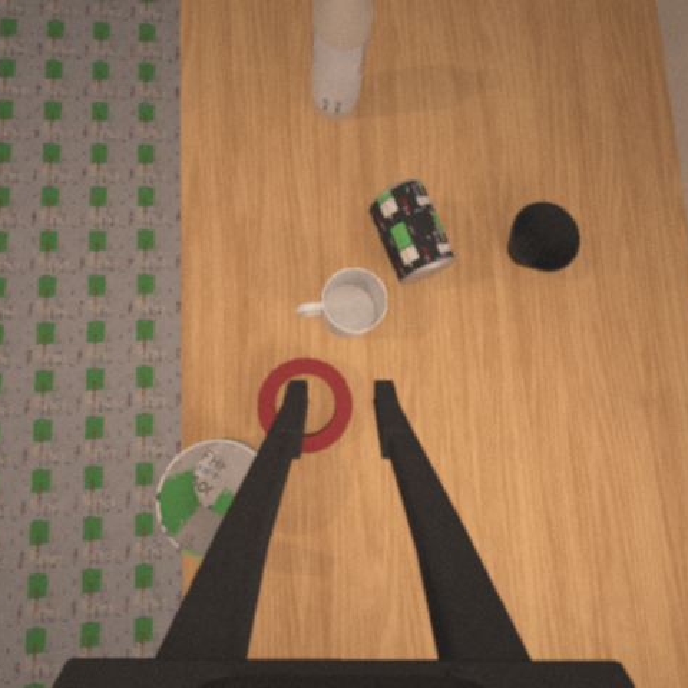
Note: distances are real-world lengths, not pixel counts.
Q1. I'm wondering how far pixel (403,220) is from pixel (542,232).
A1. approx. 21.9 centimetres

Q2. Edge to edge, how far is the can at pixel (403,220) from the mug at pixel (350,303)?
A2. approx. 3.2 centimetres

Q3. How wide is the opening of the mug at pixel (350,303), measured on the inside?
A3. approx. 7.2 centimetres

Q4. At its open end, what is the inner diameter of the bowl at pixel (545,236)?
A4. approx. 8.6 centimetres

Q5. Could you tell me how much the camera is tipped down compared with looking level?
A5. approx. 82°

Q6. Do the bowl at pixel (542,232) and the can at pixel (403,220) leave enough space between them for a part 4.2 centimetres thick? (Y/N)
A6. Y

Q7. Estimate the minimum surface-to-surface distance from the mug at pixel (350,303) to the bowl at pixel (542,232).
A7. approx. 18.2 centimetres

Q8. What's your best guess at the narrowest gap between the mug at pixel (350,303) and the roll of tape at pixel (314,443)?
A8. approx. 3.8 centimetres

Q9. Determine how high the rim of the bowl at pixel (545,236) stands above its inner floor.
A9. approx. 4.3 centimetres

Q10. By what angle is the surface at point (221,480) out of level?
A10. approx. 0°

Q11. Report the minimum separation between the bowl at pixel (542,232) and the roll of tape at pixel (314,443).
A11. approx. 26.8 centimetres

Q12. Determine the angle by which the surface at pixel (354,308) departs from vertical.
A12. approx. 90°

